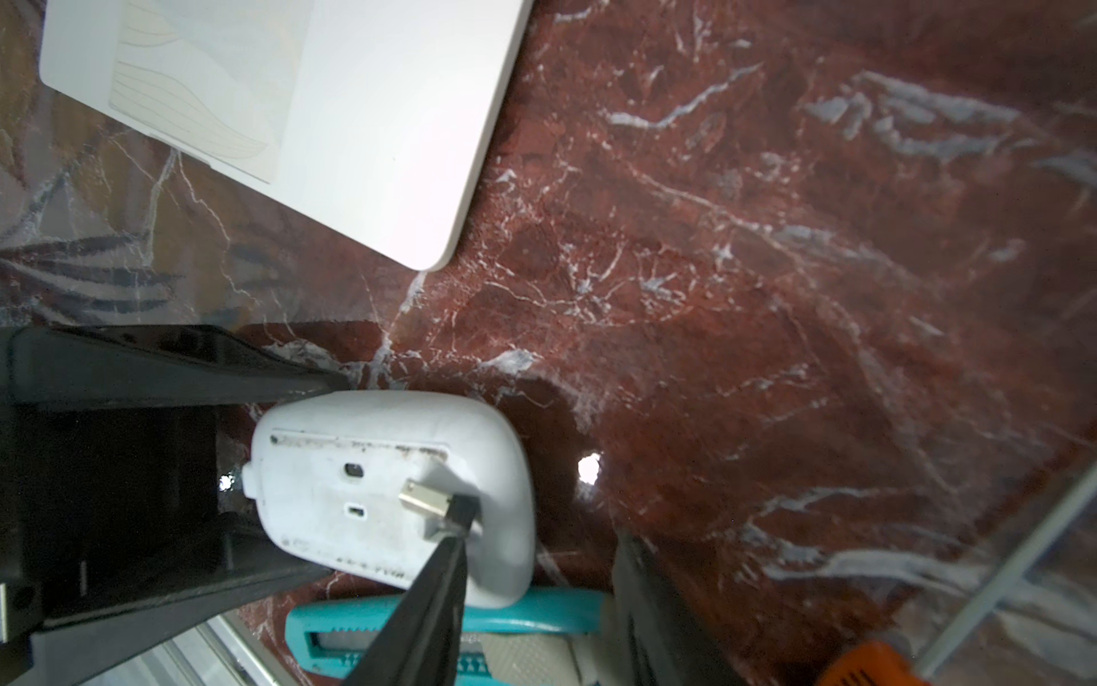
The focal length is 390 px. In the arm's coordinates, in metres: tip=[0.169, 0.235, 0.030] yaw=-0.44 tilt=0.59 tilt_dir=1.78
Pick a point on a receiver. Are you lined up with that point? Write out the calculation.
Receiver: pixel (436, 505)
Going straight down, the gripper lands at: (570, 516)
Error right in the image: about -0.027 m
Error up in the image: about 0.010 m
Image right, in the arm's axes = (cos(yaw), sin(yaw)) = (cos(-0.44), sin(-0.44)) = (0.905, -0.426)
Image up, in the arm's axes = (-sin(yaw), cos(yaw)) = (0.426, 0.905)
Move = error right * image right + error up * image up = -0.027 * (0.905, -0.426) + 0.010 * (0.426, 0.905) = (-0.020, 0.021) m
Target = tip + move = (0.169, 0.235) + (-0.020, 0.021) = (0.149, 0.256) m
Distance to move = sqrt((-0.020)^2 + 0.021^2) = 0.029 m
Lined up (within 0.02 m)? 0.029 >= 0.02, so no
